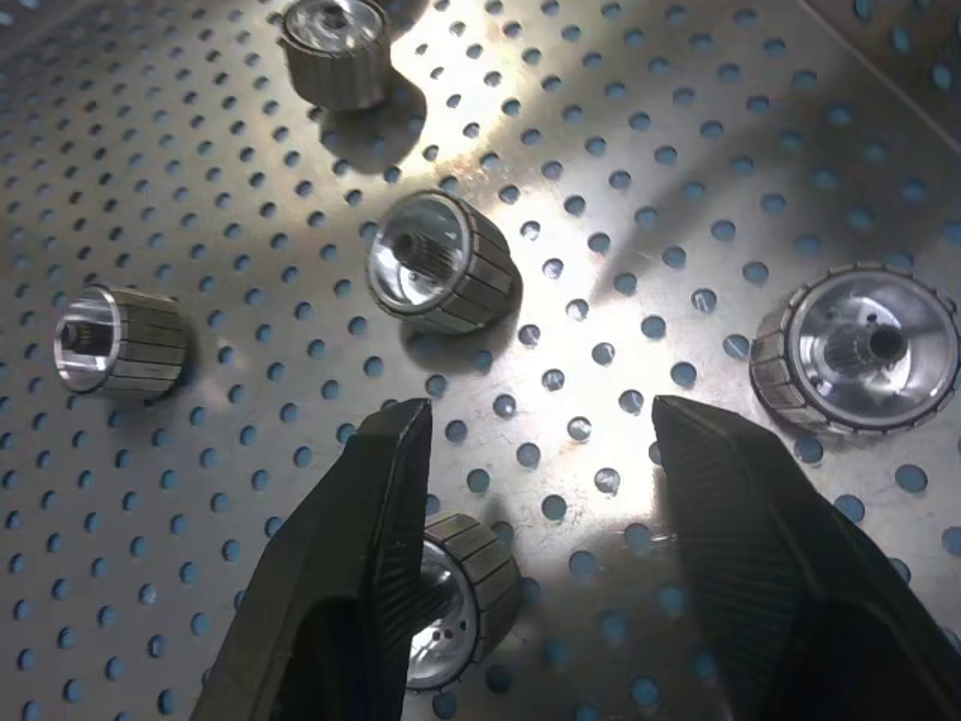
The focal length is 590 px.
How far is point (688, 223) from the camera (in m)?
0.158
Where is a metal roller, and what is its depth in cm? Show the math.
Position in the image: (122, 338)
Edge pixels: (115, 396), (125, 288)
Size in pixels = √((125 - 115)² + (396 - 288)²) = 108 px
Real size ≈ 3.4 cm
Depth = focal length × real size / size in pixels = 590 × 3.4 / 108 = 18.6 cm
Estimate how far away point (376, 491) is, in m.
0.074
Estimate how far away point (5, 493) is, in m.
0.209
